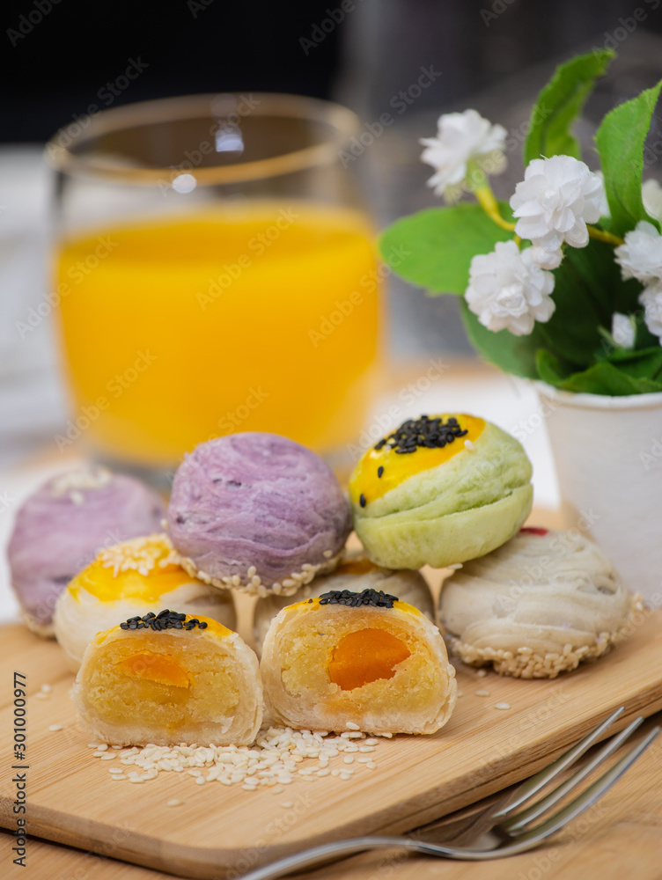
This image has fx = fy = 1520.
depth from camera for the purple pastry at (257, 513) I'd say 36.3 centimetres.
How wide does the green pastry at (439, 491) measure? Looks like 4.4 centimetres.
Length of the straight line joining the white flaky pastry at (536, 605) and the green pastry at (439, 491)? About 3.5 centimetres, straight-line.
How far should the jaws open to grab the purple pastry at (257, 513)? Roughly 4.4 centimetres.
What's the camera's distance to the white flaky pastry at (536, 605)? Looks like 35.9 centimetres.
Calculate the distance from the purple pastry at (257, 513) to the chinese pastry at (357, 665). It comes to 4.5 centimetres.
